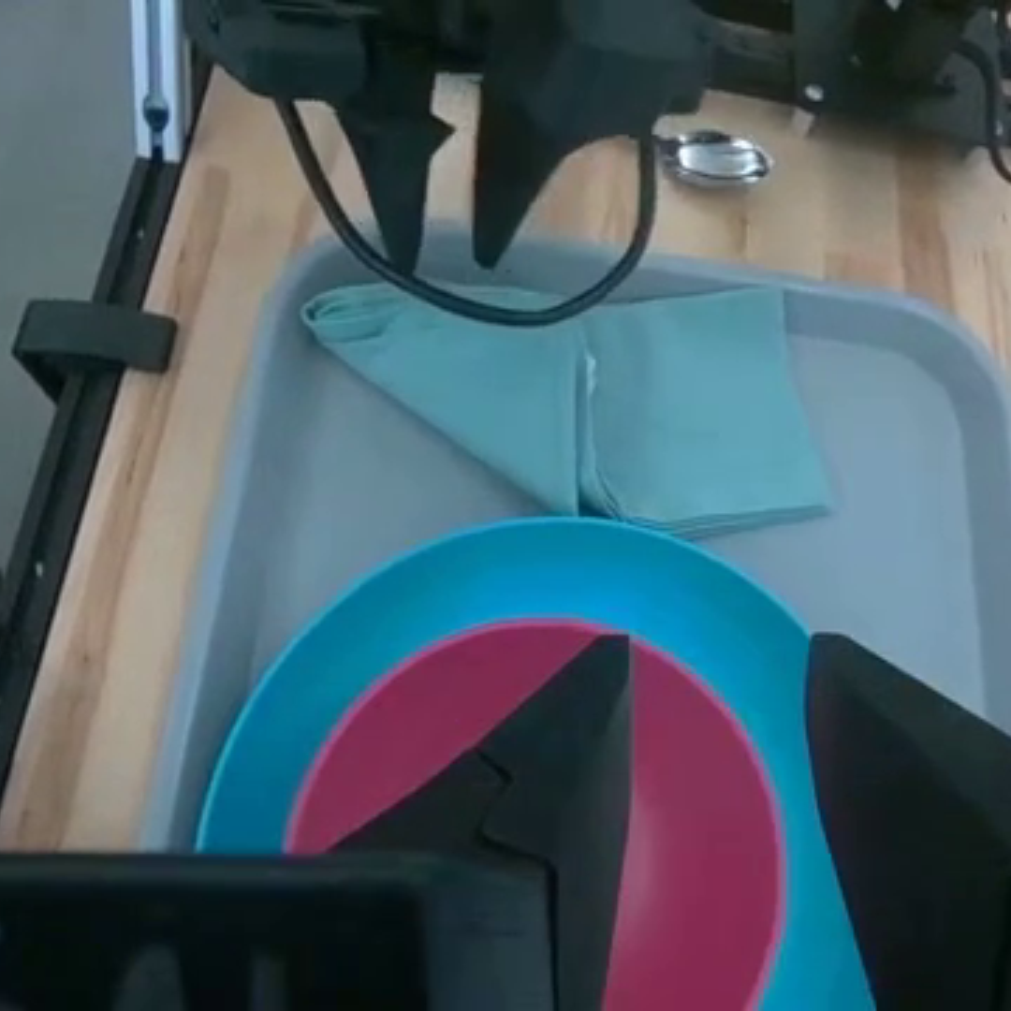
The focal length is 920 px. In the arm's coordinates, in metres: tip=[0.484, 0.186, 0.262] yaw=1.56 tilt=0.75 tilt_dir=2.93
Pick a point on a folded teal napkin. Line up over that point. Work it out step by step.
Folded teal napkin: pixel (630, 408)
Going straight down, the gripper lands at: (529, 807)
Gap right in the image ≈ 0.037 m
Gap up in the image ≈ 0.175 m
Image right, in the arm's axes = (cos(yaw), sin(yaw)) = (cos(1.56), sin(1.56)) = (0.011, 1.000)
Image up, in the arm's axes = (-sin(yaw), cos(yaw)) = (-1.000, 0.011)
Move = gap right · image right + gap up · image up = 0.037 · (0.011, 1.000) + 0.175 · (-1.000, 0.011) = (-0.175, 0.039) m
New position = tip + move = (0.484, 0.186) + (-0.175, 0.039) = (0.309, 0.225) m
Length of the move = √((-0.175)² + 0.039²) = 0.179 m
Already lined up (within 0.02 m)? 0.179 ≥ 0.02, so no
